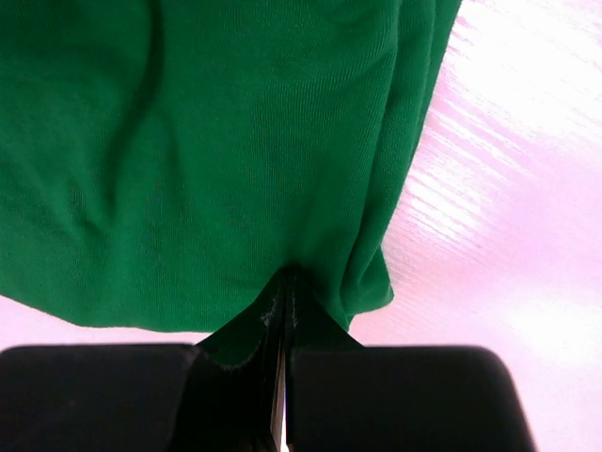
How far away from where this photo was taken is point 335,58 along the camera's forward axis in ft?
0.344

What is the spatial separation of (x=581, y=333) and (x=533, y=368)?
0.029 metres

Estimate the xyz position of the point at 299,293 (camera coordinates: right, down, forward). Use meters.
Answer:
(-0.001, 0.020, 0.115)

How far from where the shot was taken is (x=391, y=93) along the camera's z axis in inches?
4.35

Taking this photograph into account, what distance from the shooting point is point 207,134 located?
0.126 metres

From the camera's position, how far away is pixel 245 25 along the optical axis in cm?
10.4

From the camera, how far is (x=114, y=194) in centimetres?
14.3

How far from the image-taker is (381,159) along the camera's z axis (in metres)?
0.121

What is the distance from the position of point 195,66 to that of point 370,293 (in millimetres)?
103

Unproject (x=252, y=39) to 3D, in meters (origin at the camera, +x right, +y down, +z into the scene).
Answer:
(-0.014, -0.054, 0.106)

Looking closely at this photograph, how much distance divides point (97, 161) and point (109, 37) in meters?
0.044

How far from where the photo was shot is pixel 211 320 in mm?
162

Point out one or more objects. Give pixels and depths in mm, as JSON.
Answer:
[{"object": "cloth", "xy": [206, 152], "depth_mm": 129}]

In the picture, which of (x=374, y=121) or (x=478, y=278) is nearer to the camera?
(x=374, y=121)

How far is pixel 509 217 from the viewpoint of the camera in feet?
0.440

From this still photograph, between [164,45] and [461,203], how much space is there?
11.3 cm

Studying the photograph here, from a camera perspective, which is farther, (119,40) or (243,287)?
(243,287)

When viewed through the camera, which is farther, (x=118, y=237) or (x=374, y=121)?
(x=118, y=237)
